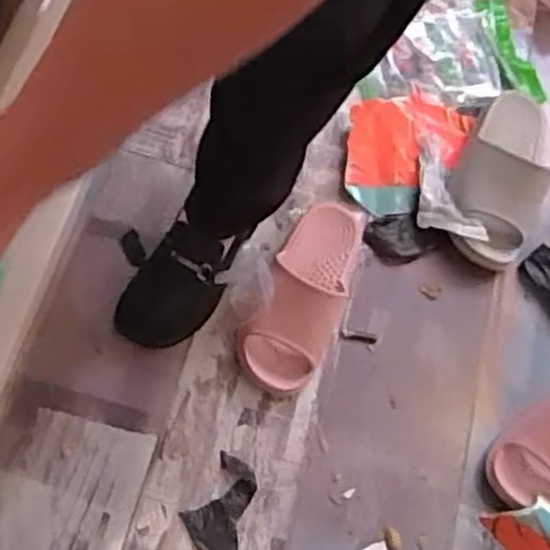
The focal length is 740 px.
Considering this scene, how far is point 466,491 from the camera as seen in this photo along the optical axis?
85.0 centimetres

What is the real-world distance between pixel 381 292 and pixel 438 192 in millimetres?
152

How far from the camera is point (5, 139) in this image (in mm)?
344

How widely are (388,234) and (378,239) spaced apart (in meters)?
0.014

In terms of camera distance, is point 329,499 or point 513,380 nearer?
point 329,499

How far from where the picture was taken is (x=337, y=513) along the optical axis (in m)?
0.822

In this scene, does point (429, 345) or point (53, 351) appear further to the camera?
point (429, 345)

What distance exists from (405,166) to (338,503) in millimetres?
442

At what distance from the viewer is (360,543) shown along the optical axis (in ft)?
2.666

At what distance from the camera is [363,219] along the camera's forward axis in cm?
96.6

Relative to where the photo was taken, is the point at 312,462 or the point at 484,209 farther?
the point at 484,209

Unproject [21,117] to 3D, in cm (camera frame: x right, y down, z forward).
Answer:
(-12.0, -7.5, 34.1)

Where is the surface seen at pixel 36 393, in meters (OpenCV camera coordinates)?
(-0.267, 0.134, 0.804)

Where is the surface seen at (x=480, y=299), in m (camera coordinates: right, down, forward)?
(0.245, 0.030, 0.955)

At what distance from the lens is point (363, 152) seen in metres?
1.002

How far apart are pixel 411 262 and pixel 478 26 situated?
0.402 metres

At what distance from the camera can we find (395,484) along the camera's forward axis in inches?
33.30

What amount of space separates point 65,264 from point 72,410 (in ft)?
0.590

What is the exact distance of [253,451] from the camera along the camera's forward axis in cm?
82.9

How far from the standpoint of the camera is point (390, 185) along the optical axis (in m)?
0.999

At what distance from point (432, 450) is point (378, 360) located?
117 mm
